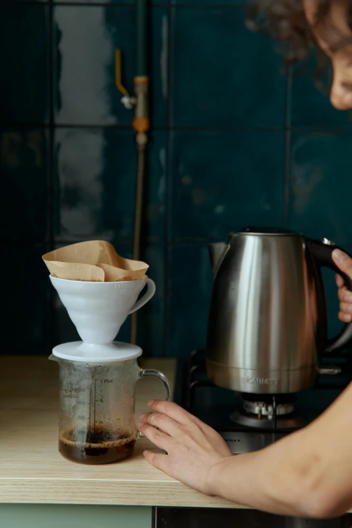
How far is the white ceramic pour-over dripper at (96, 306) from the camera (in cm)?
78.0
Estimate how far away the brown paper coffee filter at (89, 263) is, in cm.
82.6
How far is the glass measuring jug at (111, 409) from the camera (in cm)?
79.4
